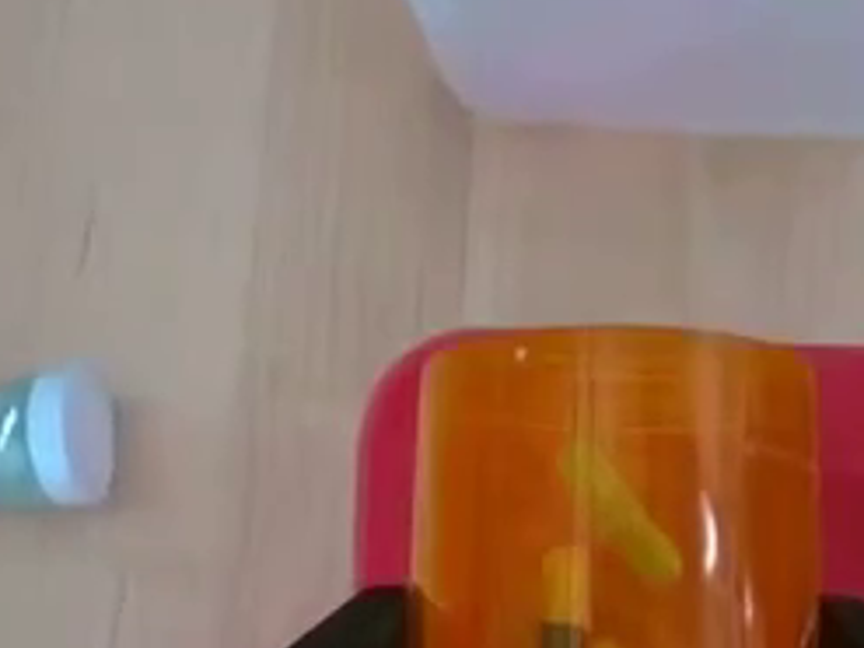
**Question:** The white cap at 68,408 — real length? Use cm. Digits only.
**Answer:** 2.6

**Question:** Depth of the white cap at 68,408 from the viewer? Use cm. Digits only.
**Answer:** 21.5

